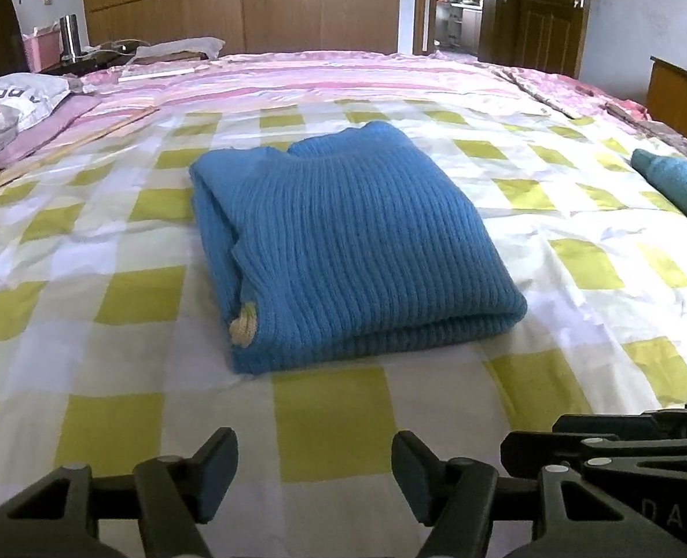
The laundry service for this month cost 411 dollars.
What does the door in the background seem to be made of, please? The door seems to be made of wood.
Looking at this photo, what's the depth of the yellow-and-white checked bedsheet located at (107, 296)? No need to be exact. 26 cm
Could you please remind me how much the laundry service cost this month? The laundry service cost 411 dollars.
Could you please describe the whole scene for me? A folded piece of ribbed knitwear lies on a bed spread with checked fabric, with pink striped bedding farther back. Dark gripper fingers show along the bottom edge, and wooden furniture and a doorway are in the background.
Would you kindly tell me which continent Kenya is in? Africa
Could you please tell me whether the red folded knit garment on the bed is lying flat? It's lying flat, but it's blue, not red.
